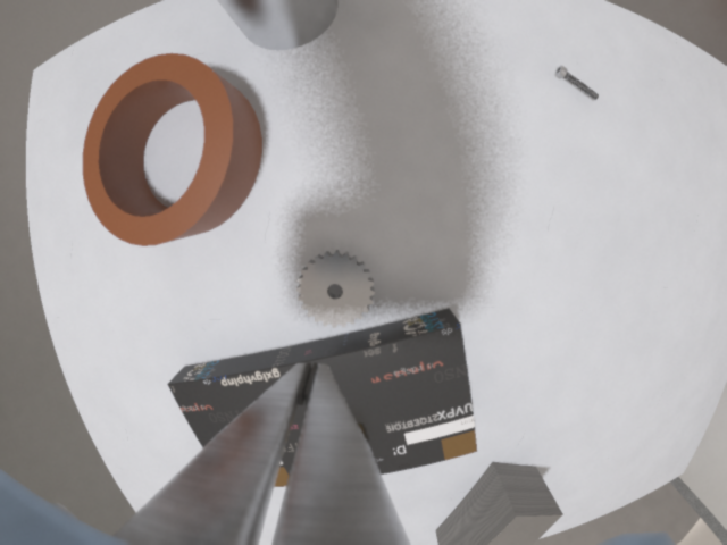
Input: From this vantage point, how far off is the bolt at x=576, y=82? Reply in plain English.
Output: Depth: 16.7cm.
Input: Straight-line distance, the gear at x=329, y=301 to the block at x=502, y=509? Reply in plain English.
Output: About 21.3cm.
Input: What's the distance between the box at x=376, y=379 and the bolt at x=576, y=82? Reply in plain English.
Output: Straight line: 24.1cm.
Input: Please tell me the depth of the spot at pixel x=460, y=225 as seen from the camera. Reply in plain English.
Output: The depth is 19.7cm.
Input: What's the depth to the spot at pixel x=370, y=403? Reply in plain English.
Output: Roughly 19.2cm from the viewpoint.
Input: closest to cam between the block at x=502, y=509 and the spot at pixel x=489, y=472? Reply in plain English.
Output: It's the block at x=502, y=509.
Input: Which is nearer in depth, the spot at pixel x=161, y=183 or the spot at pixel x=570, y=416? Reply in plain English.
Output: The spot at pixel x=161, y=183 is the nearer one.
